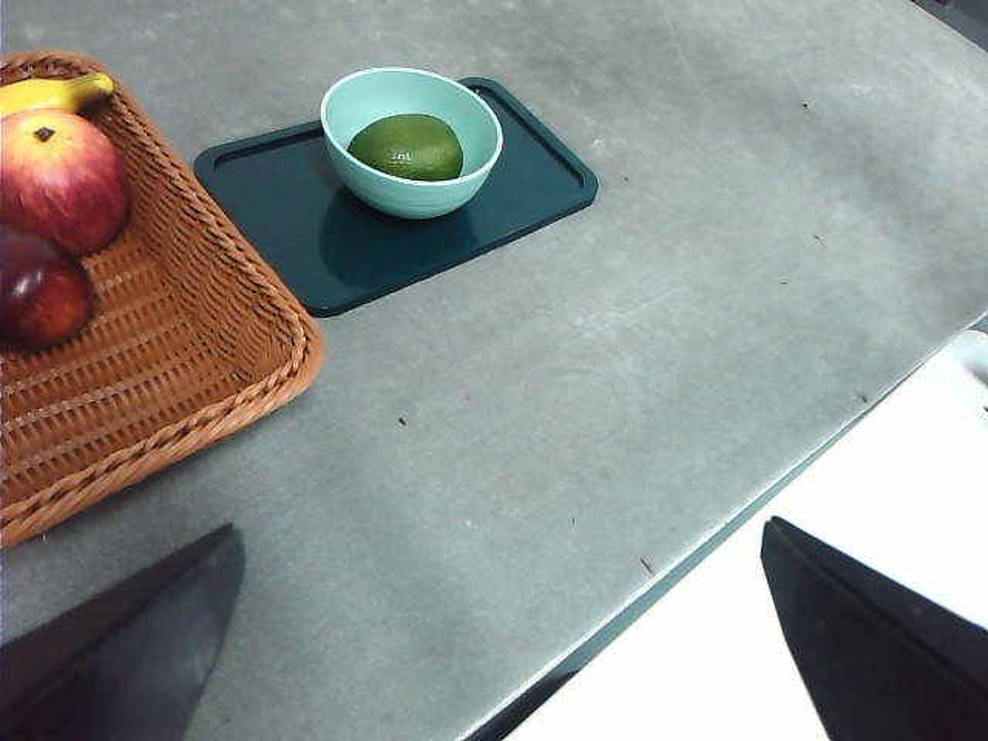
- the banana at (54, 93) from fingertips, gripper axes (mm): left by 257, up by 79, forward by 324
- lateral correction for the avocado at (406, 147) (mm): left by 68
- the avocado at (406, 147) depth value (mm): 474
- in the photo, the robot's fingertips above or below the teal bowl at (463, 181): below
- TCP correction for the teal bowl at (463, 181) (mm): left by 28, up by 27
